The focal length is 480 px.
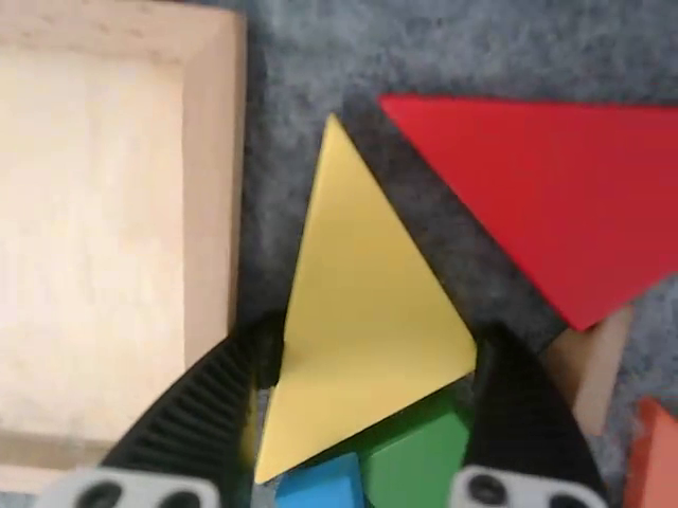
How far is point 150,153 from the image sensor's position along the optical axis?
0.332 feet

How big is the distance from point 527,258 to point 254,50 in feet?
0.232

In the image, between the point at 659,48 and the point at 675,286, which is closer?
the point at 659,48

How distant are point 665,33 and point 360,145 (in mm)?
60

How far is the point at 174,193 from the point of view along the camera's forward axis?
0.104m

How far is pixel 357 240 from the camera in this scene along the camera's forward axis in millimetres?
103

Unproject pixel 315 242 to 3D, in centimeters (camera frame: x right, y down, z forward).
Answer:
(-0.4, -0.1, 10.4)

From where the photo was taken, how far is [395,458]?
13.0 cm

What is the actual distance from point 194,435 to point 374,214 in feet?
0.179

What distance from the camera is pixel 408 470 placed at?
5.14 inches

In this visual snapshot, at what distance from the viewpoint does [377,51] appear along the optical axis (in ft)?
0.301

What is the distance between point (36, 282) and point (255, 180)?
0.059m

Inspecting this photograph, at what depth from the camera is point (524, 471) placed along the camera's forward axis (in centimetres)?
7.8

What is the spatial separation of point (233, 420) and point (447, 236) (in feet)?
0.202

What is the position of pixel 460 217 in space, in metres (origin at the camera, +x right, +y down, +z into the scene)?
(0.029, -0.007, 0.110)

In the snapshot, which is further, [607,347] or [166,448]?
[607,347]

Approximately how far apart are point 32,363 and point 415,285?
0.100 m

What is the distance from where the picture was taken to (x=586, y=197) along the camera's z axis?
0.323 feet

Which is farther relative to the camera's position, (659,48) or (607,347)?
(607,347)

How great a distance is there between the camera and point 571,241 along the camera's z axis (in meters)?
0.102

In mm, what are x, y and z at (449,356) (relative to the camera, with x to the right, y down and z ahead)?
(28, 25, 114)
